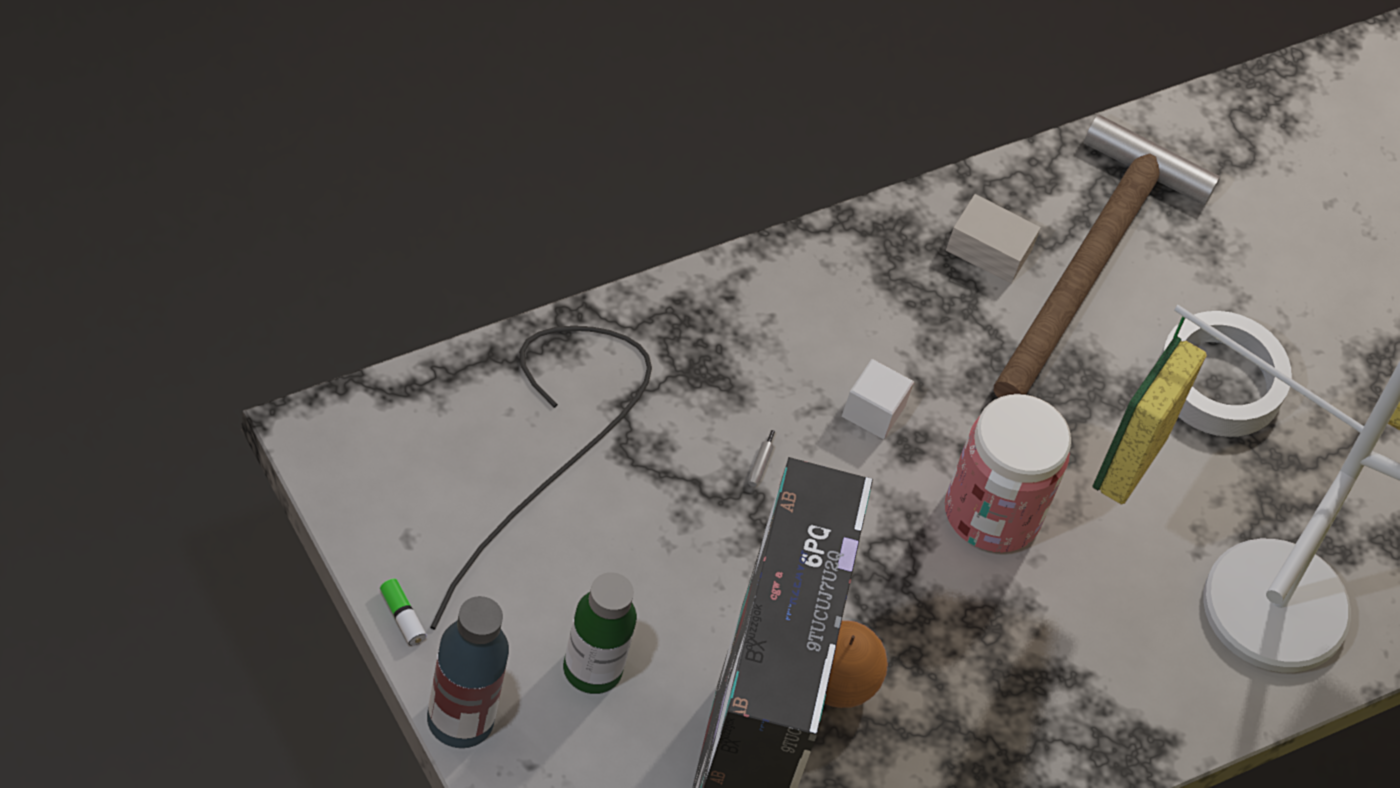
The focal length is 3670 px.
The bottle located at <601, 635> is at a depth of 2.56 m.
In the real scene, the bottle located at <601, 635> and the jar located at <1008, 473> are separated by 0.33 m, point to point.
From the viewpoint of this photo, the surface at <1384, 518> is 2.81 m away.
Seen from the camera, the jar located at <1008, 473> lies at a depth of 2.65 m.
Measured in 3D, the distance from the surface at <876, 363> to the surface at <1131, 162> is 0.32 m.
The z-distance from the camera to the surface at <986, 507> is 2.69 m.
The surface at <887, 373> has a depth from the camera of 2.77 m.
Measured in 3D, the distance from the surface at <887, 373> to the surface at <1384, 518> is 0.40 m.
